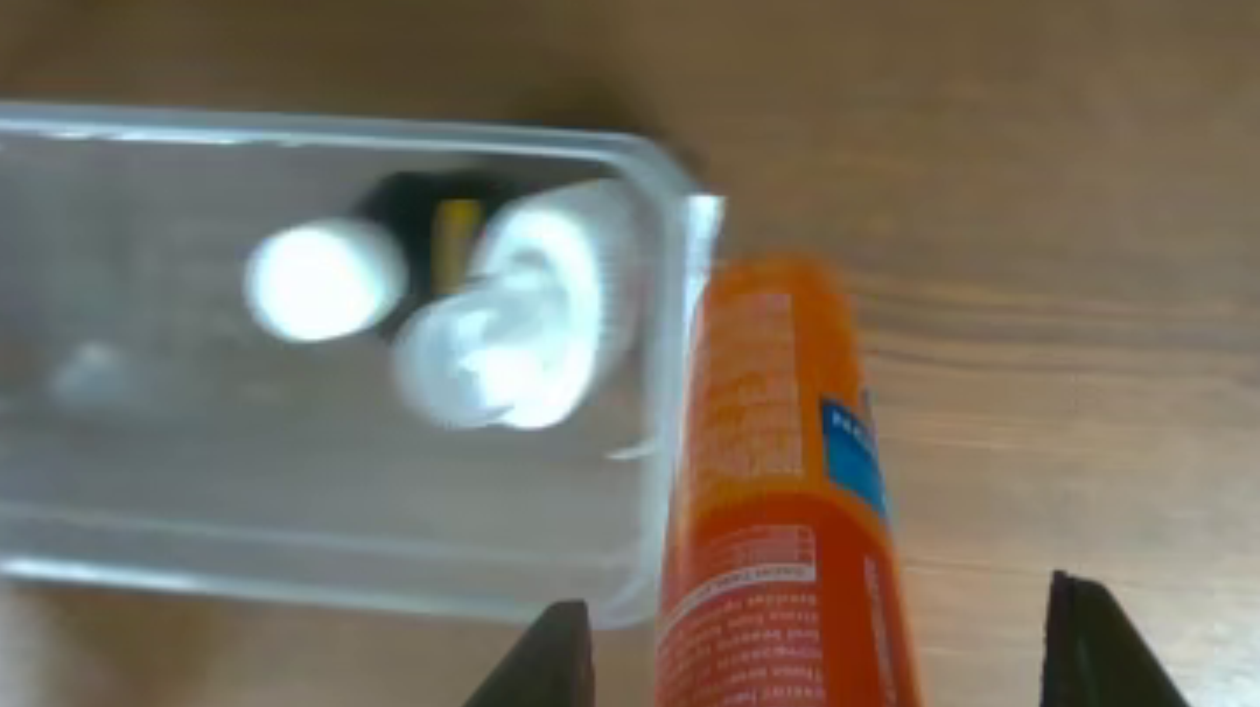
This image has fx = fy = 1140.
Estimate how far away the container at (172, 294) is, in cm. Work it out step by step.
True size ≈ 18.1 cm
Opposite edges: (152, 586), (185, 115)
Size in the image = √((185 - 152)² + (586 - 115)²) = 472 px
Depth = focal length × true size / size in the image = 1140 × 18.1 / 472 = 43.7 cm
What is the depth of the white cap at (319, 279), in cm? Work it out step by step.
True size ≈ 4.0 cm
Opposite edges: (246, 298), (402, 259)
Size in the image = √((402 - 246)² + (298 - 259)²) = 161 px
Depth = focal length × true size / size in the image = 1140 × 4.0 / 161 = 28.3 cm
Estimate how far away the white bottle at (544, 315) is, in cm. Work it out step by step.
True size ≈ 4.6 cm
Opposite edges: (474, 258), (609, 369)
Size in the image = √((609 - 474)² + (369 - 258)²) = 175 px
Depth = focal length × true size / size in the image = 1140 × 4.6 / 175 = 30.0 cm
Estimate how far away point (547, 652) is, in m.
0.082
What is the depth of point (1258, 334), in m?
0.374
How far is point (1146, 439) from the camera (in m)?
0.383
